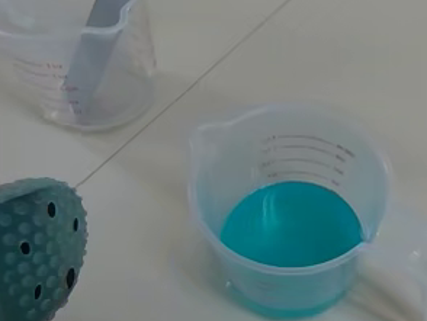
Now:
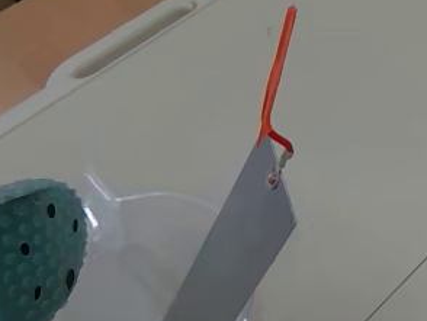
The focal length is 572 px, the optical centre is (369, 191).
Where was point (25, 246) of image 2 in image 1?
on the gripper
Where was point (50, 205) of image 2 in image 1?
on the gripper
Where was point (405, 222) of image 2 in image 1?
[245, 5]
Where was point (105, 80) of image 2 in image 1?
out of view
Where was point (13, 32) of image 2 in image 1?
out of view
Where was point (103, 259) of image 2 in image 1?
out of view
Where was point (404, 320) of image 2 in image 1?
[248, 56]
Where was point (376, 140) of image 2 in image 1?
out of view
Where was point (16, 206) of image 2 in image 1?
on the gripper
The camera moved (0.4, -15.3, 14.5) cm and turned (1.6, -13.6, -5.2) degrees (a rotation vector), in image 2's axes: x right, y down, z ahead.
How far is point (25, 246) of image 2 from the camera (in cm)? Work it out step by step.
Same point in image 1: it moves with the camera, so can't triangulate
Estimated depth ≈ 9.3 cm
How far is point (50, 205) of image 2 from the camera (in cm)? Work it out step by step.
Same point in image 1: it moves with the camera, so can't triangulate
Estimated depth ≈ 9.9 cm
